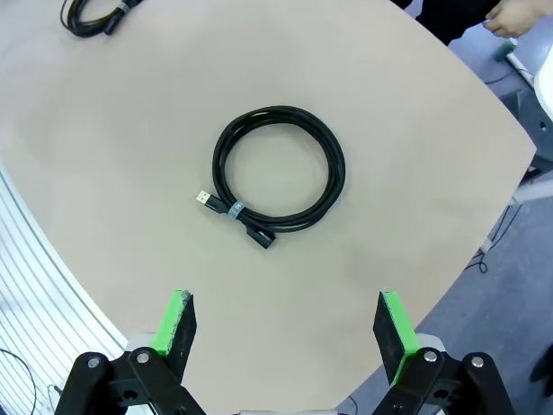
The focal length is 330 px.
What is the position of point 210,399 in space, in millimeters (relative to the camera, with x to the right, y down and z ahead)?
(-82, 238, 351)

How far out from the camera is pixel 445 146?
381 millimetres

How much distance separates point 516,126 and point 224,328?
49.8 cm

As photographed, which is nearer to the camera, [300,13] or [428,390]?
[428,390]

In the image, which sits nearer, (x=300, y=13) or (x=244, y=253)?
(x=244, y=253)

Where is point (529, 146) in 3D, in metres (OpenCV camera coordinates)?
(0.382, -0.095, 0.380)

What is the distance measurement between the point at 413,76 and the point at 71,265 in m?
0.524

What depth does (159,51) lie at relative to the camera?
400 millimetres

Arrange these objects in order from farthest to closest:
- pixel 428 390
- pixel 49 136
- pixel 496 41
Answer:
pixel 496 41
pixel 49 136
pixel 428 390

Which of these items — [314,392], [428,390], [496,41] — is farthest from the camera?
[496,41]

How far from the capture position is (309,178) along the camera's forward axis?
378 mm

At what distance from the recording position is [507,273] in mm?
1197

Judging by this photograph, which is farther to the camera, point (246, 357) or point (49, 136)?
point (49, 136)

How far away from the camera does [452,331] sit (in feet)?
3.865

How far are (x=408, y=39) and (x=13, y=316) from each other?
0.896 meters

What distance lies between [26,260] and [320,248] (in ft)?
1.919

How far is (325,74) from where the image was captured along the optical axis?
392 mm

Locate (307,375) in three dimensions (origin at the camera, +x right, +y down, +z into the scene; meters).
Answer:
(0.038, 0.201, 0.354)

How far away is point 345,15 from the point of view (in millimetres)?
402

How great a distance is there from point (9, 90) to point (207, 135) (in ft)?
1.312

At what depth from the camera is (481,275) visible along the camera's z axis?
120.0 cm

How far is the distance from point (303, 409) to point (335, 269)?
18.2cm

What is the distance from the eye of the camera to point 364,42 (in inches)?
15.61
